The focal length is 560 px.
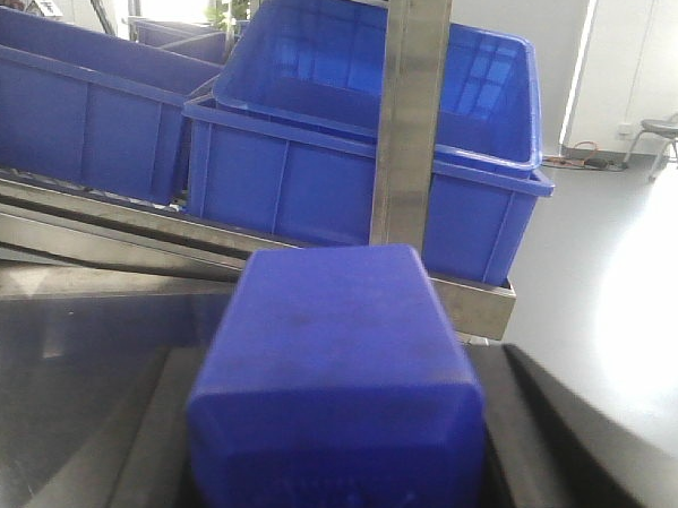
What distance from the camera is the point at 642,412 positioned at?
1.562 metres

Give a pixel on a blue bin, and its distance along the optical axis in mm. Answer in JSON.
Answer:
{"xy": [348, 148], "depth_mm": 679}

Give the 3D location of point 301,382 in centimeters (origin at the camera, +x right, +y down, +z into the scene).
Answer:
(-0.5, 1.7, 7.4)

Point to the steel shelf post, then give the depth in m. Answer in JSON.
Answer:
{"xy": [413, 114], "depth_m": 0.594}

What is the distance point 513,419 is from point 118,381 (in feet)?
1.558

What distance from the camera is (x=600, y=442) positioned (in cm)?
7.6

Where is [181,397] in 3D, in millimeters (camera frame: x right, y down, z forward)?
(-25, 23, 90)

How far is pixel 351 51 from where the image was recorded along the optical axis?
89.4 centimetres

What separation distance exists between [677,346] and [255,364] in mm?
2134

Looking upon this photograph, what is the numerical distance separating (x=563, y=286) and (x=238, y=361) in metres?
2.340

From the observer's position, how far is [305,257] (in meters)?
0.112

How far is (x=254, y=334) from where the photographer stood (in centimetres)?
8.6

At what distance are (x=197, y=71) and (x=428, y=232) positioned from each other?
1.684ft

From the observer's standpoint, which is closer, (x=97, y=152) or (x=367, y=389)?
(x=367, y=389)

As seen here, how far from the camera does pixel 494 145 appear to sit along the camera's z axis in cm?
88.1

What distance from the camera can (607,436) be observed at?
0.078m

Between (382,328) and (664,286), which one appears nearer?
(382,328)

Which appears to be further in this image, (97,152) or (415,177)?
(97,152)

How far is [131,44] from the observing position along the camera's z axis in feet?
3.030
